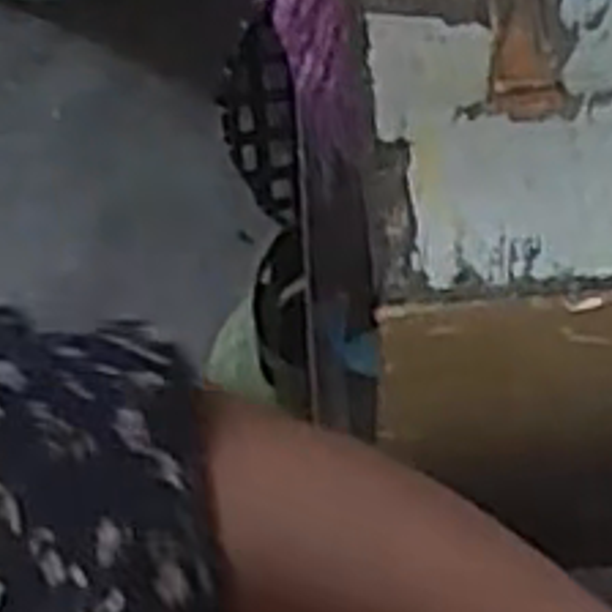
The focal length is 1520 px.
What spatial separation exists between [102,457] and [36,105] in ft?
4.806

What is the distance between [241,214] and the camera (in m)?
1.601

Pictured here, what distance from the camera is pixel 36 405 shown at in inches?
13.12

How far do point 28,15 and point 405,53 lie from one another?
136.1cm

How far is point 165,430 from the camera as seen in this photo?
348 millimetres

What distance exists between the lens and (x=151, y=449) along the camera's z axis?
1.128 ft

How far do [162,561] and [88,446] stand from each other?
2.9 cm

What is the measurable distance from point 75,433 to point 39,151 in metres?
1.440

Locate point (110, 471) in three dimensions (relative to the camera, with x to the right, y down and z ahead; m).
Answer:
(-0.042, 0.035, 0.334)

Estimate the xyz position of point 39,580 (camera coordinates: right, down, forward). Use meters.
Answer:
(-0.055, 0.056, 0.320)

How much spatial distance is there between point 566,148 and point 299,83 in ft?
1.117

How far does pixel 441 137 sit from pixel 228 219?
1.136 meters

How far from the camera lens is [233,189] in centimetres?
161.2

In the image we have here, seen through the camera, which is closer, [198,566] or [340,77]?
[198,566]

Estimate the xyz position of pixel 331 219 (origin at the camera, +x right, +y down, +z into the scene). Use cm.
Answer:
(1.3, -4.3, 75.7)

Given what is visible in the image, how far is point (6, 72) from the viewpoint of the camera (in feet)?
5.757

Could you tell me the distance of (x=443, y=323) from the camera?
0.472m

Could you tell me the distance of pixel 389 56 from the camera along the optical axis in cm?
50.5

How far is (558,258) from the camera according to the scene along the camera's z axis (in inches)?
18.48
